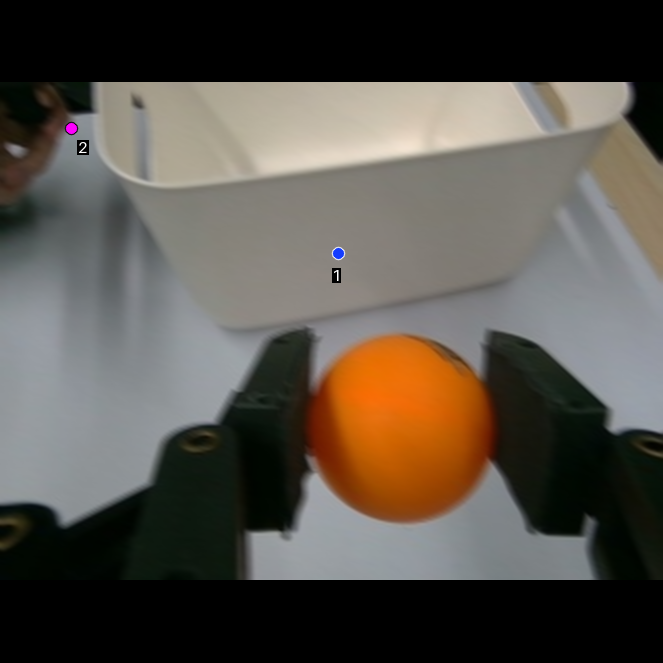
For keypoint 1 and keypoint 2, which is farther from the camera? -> keypoint 2
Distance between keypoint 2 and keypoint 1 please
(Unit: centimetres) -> 33 centimeters
